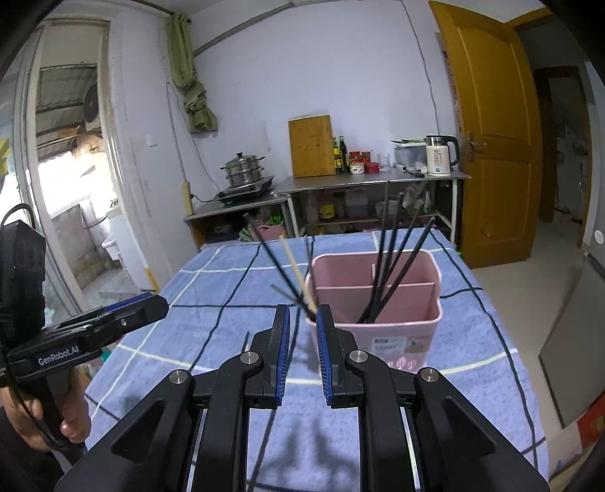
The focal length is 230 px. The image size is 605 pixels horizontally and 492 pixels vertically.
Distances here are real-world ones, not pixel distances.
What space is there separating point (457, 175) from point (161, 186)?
1772mm

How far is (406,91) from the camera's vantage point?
4.029ft

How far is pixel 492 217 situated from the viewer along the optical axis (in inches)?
47.05

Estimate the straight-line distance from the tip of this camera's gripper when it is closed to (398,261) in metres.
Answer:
0.190

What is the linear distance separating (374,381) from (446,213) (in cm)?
163.3

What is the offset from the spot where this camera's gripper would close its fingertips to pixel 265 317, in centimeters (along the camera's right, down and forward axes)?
(-6.5, 7.9, 28.6)

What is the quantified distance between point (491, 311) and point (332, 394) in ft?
1.253

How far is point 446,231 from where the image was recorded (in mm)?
1296

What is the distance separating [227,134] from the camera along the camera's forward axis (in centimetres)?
160.2

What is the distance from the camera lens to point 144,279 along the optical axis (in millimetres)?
1712

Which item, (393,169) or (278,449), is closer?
(278,449)

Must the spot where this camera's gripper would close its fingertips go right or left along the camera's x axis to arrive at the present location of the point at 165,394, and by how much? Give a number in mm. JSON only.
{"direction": "left", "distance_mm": 42}

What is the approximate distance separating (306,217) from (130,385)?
1.490m

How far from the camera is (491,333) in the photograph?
250 millimetres

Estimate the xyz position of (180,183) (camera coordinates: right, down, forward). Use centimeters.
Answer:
(-81.7, -48.5, 138.0)

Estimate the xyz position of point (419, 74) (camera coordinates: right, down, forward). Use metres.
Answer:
(0.859, -1.295, 1.130)

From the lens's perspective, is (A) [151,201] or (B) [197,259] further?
(A) [151,201]

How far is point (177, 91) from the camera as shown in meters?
1.247

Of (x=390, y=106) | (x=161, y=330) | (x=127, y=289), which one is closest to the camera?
(x=161, y=330)

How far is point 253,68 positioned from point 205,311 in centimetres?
175.9

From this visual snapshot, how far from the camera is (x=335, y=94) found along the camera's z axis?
1350mm

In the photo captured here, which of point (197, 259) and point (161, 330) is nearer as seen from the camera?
point (161, 330)

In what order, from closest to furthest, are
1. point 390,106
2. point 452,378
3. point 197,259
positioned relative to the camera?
point 452,378
point 197,259
point 390,106

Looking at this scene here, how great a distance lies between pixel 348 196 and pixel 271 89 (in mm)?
991

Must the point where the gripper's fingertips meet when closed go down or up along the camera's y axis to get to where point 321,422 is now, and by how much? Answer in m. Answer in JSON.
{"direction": "down", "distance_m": 0.161}

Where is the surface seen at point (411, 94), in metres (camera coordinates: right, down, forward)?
(0.788, -1.139, 1.231)

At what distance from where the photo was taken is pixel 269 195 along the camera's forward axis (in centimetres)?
139.6
